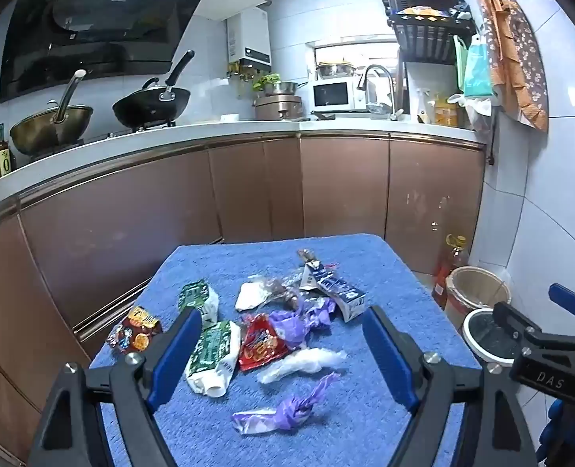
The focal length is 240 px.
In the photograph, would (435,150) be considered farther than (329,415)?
Yes

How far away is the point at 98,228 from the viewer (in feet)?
1.408

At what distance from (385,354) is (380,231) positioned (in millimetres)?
1123

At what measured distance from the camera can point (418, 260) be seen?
107.0 cm

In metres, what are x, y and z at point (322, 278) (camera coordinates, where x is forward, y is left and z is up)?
(0.417, -0.061, -0.078)

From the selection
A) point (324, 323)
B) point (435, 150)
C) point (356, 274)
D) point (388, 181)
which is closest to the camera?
point (324, 323)

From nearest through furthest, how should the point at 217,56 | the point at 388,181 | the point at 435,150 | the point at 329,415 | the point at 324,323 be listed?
1. the point at 329,415
2. the point at 324,323
3. the point at 435,150
4. the point at 388,181
5. the point at 217,56

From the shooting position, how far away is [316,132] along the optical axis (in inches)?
43.39

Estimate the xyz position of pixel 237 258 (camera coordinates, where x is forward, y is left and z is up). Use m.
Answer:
(0.574, 0.119, -0.061)

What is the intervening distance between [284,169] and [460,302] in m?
0.901

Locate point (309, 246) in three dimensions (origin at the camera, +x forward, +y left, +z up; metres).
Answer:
(0.608, -0.055, -0.033)

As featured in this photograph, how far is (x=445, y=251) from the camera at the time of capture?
37.31 inches

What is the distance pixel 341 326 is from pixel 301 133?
1.016m

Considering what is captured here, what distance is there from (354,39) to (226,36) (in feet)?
2.978

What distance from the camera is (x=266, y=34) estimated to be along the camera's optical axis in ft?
4.417

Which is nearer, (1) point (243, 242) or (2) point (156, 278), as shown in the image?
(2) point (156, 278)

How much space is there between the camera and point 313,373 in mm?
277

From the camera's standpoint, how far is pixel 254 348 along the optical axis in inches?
11.92

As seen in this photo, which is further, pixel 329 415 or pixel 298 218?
pixel 298 218

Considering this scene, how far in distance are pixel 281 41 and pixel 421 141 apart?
138.4 cm

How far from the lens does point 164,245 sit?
1.996ft

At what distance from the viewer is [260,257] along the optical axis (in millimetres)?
577

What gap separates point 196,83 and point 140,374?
1512 mm
